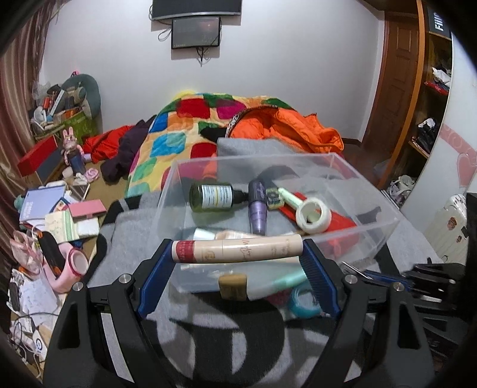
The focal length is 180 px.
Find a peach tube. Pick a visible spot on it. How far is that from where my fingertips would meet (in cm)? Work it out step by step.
Where the fingertips would meet: at (238, 240), depth ~ 13.1 cm
Peach tube: at (280, 247), depth ~ 10.9 cm
Forward = object depth - fingertip depth = 10.9 - 13.1 = -2.2 cm
Right of the fingertips ~ 2.6 cm
Down from the fingertips ~ -0.1 cm
Straight-line distance = sqrt(forward**2 + right**2 + down**2) = sqrt((-2.2)**2 + 2.6**2 + (-0.1)**2) = 3.4 cm
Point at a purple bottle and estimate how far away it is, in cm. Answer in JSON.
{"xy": [257, 195], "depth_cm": 24.9}
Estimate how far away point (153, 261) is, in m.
0.09
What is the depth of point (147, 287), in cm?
6.8
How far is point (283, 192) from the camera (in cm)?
28.1
